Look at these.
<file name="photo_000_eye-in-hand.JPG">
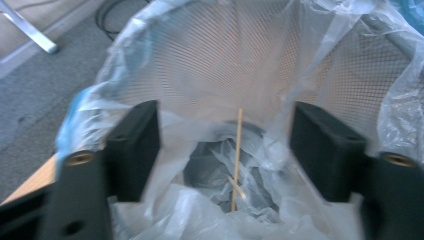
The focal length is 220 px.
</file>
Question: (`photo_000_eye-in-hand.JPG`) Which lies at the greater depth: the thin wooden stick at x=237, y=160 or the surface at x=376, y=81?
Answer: the thin wooden stick at x=237, y=160

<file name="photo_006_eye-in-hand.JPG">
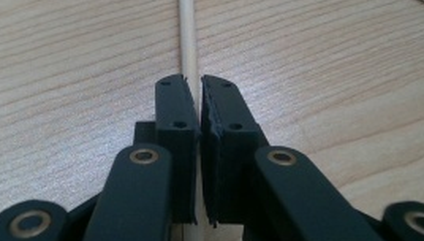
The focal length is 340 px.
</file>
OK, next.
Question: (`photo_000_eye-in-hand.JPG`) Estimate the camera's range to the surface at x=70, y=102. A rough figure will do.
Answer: 118 centimeters

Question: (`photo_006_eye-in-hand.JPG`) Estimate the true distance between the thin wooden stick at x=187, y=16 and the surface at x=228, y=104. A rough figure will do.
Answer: 5 centimeters

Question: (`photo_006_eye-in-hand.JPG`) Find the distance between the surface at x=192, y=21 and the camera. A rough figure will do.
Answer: 13 centimeters

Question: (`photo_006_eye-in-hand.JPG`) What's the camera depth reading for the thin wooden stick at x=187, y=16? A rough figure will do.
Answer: 13 centimeters

